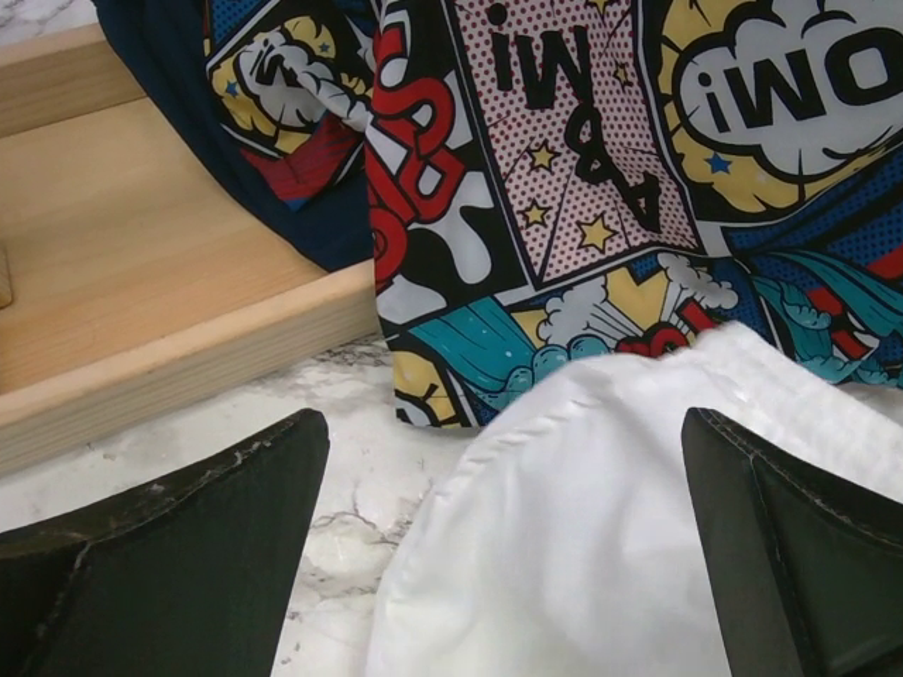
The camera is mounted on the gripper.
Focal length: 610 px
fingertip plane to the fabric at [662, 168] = 14.9 centimeters
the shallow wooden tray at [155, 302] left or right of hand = left
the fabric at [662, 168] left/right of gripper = right
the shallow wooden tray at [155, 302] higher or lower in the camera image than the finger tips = higher
